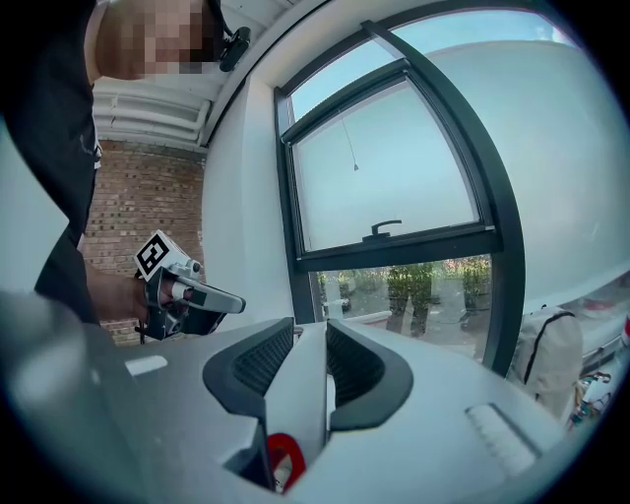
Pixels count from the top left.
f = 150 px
Q: Estimate the camera's range to point (x=319, y=130). In cm, please.
A: 78.7
Q: Estimate the camera's range to point (x=363, y=166). In cm, please.
A: 63.4
Q: Estimate the camera's range to point (x=347, y=160). In cm, please.
A: 68.4
Q: Estimate the camera's range to point (x=440, y=223). In cm, please.
A: 44.8
Q: Estimate the camera's range to point (x=347, y=302). In cm, please.
A: 80.5
Q: Estimate the camera's range to point (x=278, y=247). In cm, please.
A: 80.0
Q: I need the actual distance from point (x=347, y=160) to point (x=347, y=302), not the on-screen one. In cm, please.
A: 76.7
